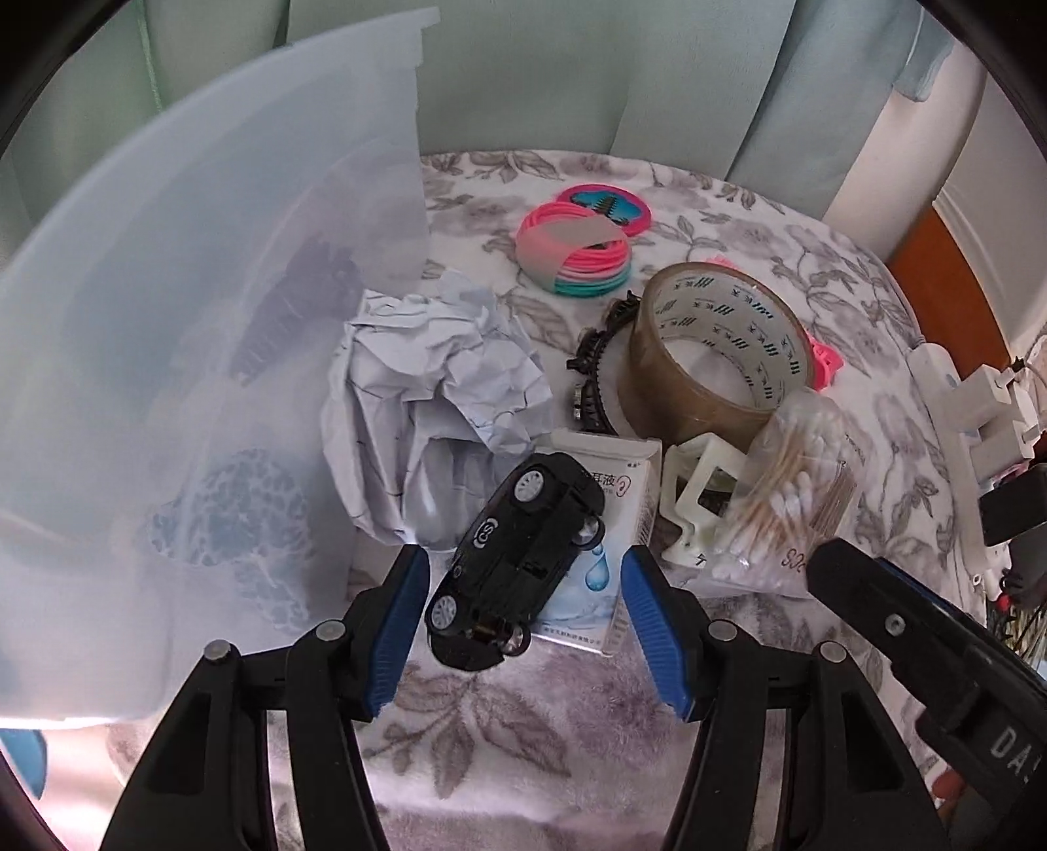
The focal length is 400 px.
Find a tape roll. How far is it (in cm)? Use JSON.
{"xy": [714, 306], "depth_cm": 18.1}
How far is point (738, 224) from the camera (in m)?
0.262
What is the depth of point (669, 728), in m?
0.127
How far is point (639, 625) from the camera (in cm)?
9.5
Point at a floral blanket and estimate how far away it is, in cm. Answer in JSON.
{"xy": [557, 749], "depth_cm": 12.5}
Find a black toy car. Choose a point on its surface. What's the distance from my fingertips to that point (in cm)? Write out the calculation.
Where the fingertips would meet: pixel (520, 554), depth ≈ 13.1 cm
Black toy car: pixel (540, 518), depth ≈ 11.2 cm
Forward = object depth − fingertip depth = 11.2 − 13.1 = -1.9 cm
Right of the fingertips ≈ 0.6 cm
Down from the fingertips ≈ -1.5 cm
Total distance = √(forward² + right² + down²) = √((-1.9)² + 0.6² + (-1.5)²) = 2.5 cm
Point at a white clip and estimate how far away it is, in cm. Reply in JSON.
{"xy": [692, 462], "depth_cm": 14.7}
